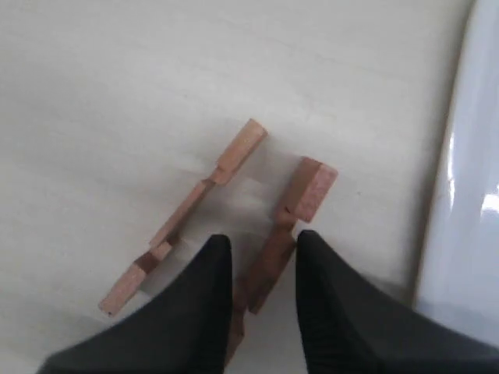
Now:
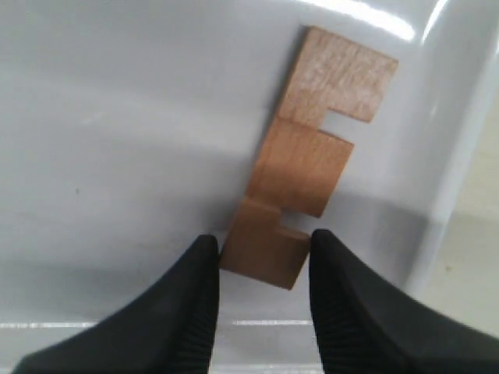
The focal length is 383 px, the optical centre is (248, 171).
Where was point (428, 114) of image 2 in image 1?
out of view
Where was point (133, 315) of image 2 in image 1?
on the gripper
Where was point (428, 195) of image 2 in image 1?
out of view
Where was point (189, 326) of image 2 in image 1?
on the gripper
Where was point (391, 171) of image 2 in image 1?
out of view
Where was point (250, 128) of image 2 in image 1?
out of view
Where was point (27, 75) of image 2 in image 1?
out of view
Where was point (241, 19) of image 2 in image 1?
out of view
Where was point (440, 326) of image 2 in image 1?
on the gripper
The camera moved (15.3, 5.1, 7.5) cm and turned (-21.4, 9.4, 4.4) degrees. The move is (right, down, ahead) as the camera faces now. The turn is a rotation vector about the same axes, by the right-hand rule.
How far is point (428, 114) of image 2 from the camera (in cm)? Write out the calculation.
In image 1: out of view, so can't triangulate
Depth by eye: about 12.0 cm
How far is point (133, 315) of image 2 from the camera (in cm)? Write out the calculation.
In image 1: it moves with the camera, so can't triangulate
Depth by eye: about 7.0 cm
